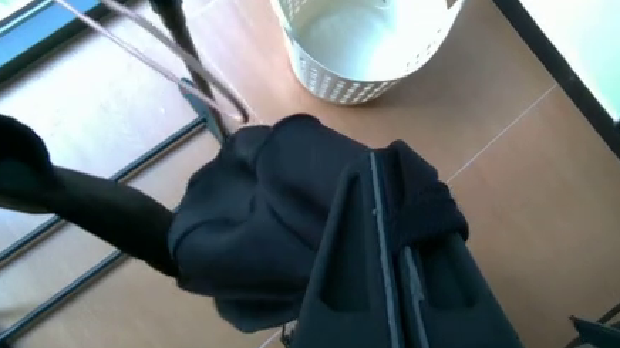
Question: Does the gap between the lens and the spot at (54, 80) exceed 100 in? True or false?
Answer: false

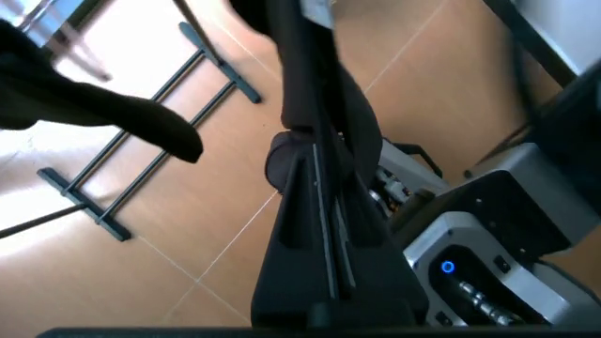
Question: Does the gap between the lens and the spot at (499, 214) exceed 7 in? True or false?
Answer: true

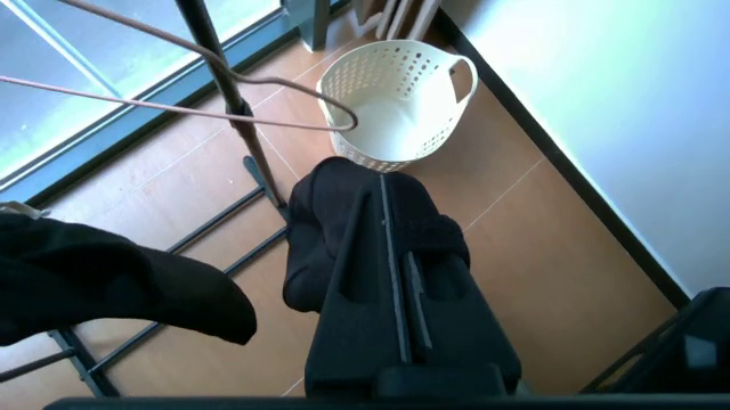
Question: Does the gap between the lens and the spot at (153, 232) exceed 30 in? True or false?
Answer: true

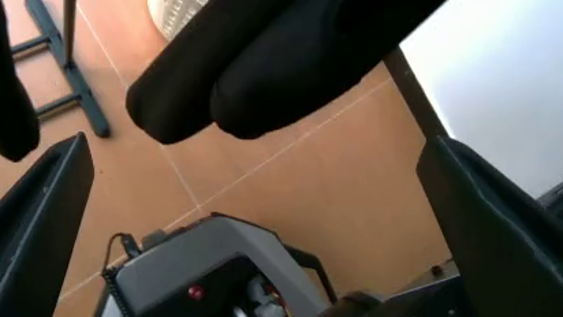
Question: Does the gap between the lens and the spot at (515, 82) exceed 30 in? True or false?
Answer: true

